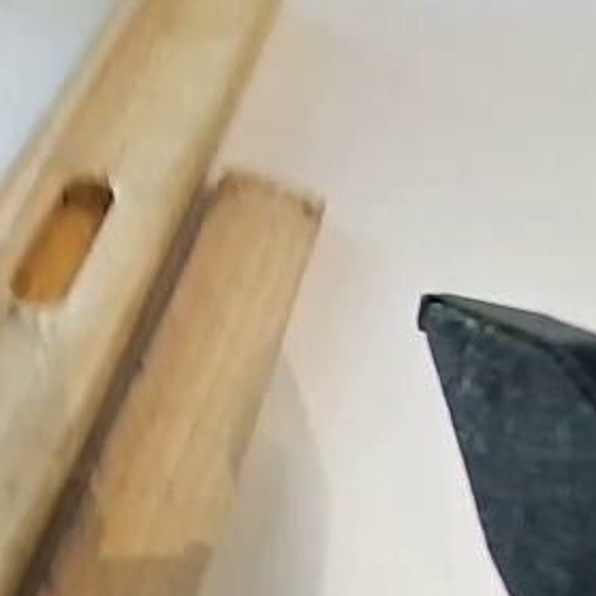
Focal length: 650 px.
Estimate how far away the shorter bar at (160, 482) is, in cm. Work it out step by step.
Actual size ≈ 2.3 cm
Endpoints: (87, 451), (224, 510)
Apparent size = sqrt((224 - 87)^2 + (510 - 451)^2) = 149 px
Distance = focal length * actual size / apparent size = 650 * 2.3 / 149 = 10.0 cm
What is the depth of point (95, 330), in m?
0.11
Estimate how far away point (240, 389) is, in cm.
10.6
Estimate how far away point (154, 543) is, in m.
0.10
